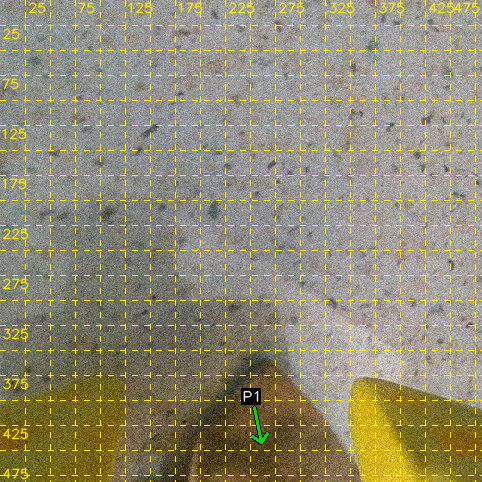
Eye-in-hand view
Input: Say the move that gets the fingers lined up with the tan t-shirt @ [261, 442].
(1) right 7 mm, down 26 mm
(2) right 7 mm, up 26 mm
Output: 1
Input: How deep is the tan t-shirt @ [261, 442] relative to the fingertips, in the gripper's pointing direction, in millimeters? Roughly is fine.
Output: 8 mm
